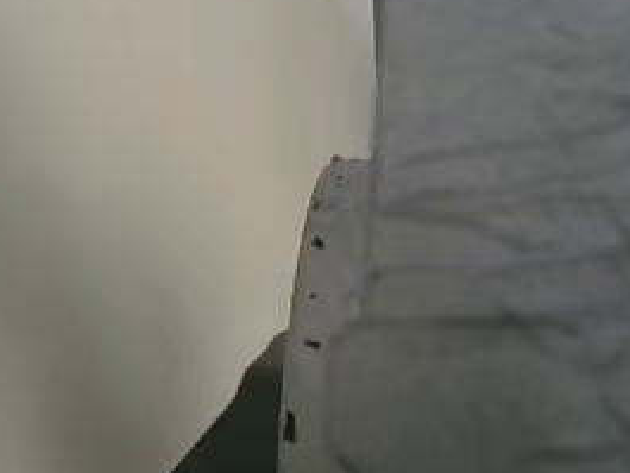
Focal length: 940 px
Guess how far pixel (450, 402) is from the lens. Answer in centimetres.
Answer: roughly 5.7 centimetres
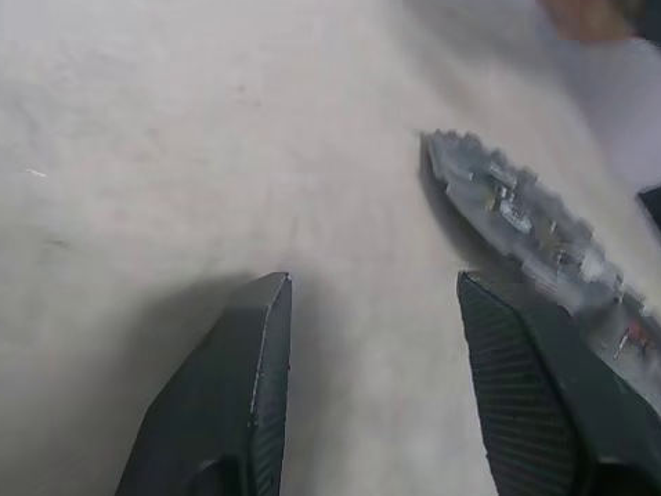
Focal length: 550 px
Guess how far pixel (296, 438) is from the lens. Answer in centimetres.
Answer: roughly 9.7 centimetres
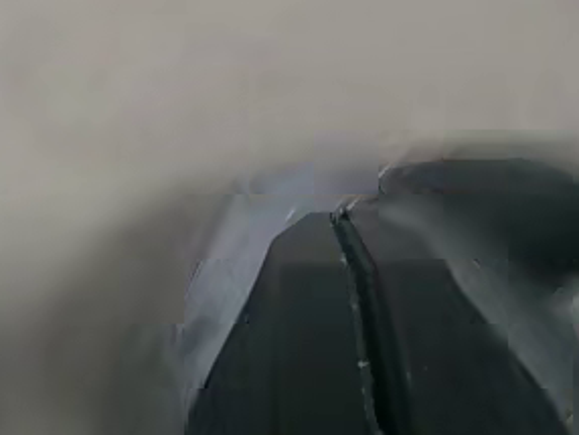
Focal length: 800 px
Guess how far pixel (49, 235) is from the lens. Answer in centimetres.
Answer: roughly 15.5 centimetres
